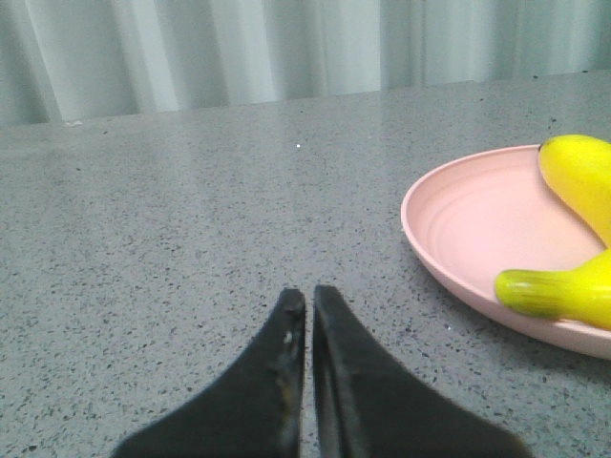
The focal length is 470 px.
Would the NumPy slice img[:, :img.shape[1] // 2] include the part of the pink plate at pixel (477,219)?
no
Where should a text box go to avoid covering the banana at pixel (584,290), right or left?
left
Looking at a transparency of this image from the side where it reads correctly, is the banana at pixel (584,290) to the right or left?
right
